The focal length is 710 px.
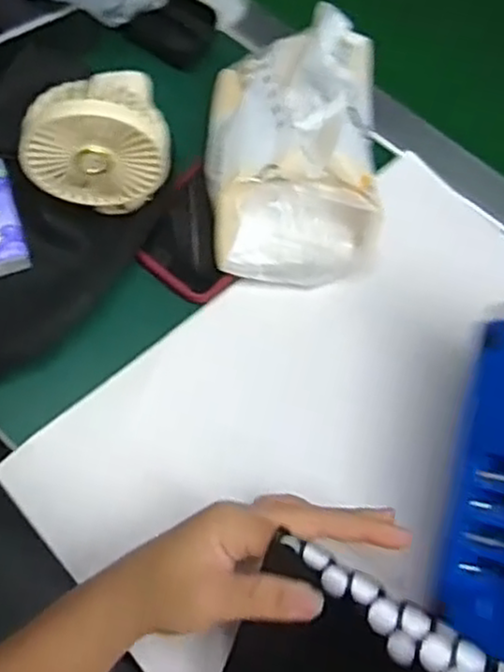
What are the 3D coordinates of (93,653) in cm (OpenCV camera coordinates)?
(-8.7, 17.1, 38.2)

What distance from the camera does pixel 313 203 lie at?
0.47m

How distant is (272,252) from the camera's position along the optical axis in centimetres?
47.3

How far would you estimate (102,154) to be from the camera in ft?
1.39

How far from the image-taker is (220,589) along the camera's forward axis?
0.33m

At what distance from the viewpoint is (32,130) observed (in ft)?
1.32

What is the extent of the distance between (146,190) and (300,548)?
0.810 feet

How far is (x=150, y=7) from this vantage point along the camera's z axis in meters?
0.51

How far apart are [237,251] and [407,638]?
0.835 feet

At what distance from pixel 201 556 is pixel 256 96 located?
28.4cm

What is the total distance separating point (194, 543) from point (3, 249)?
0.23m

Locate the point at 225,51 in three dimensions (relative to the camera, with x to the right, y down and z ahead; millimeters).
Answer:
(-23, -229, 566)

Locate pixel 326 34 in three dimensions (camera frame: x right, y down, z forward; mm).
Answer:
(46, -192, 456)

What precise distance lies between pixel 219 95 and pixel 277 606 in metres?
0.35

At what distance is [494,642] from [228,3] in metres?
0.49

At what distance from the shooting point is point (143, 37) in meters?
0.53

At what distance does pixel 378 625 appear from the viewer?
1.018 ft

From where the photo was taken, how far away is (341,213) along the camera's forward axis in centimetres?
46.6
